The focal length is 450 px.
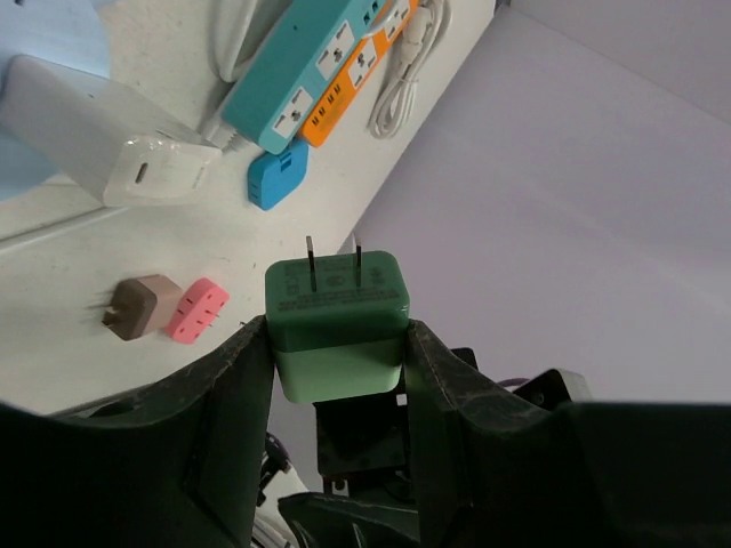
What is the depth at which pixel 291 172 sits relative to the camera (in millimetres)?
414

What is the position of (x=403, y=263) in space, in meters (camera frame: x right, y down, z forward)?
(0.083, -0.027, 0.798)

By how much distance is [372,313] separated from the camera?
0.126 metres

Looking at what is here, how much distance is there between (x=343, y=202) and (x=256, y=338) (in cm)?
53.7

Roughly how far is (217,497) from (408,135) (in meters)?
0.695

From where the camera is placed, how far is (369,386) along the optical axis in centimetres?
15.0

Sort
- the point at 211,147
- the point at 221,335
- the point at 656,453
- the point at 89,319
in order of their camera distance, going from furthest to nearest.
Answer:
the point at 221,335
the point at 89,319
the point at 211,147
the point at 656,453

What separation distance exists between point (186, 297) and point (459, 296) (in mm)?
496

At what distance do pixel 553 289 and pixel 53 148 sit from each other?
740 millimetres

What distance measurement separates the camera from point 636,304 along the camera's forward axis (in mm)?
724

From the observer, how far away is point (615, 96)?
0.735 m

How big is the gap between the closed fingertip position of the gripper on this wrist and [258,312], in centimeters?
49.0

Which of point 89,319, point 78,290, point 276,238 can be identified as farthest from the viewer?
point 276,238

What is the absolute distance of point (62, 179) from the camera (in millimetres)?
234

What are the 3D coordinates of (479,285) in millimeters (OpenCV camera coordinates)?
(211, 13, 773)

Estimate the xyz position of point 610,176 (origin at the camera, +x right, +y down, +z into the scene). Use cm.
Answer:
(41.8, -16.8, 73.4)

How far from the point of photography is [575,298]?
2.436 feet

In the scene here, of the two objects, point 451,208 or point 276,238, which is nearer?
point 276,238

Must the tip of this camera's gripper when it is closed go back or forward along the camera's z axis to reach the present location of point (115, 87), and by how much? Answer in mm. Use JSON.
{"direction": "forward", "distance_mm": 37}

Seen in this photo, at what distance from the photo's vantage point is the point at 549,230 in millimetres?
751

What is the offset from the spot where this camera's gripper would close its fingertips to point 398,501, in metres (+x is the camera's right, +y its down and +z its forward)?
(0.028, 0.108, 0.098)

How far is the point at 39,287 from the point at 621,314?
77.9cm

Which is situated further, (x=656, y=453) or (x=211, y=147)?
(x=211, y=147)

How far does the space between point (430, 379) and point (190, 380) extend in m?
0.049

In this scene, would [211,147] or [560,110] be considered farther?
[560,110]

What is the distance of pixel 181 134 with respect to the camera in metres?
0.177

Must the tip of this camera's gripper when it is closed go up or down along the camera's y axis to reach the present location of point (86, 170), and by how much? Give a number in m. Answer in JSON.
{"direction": "up", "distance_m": 0.054}
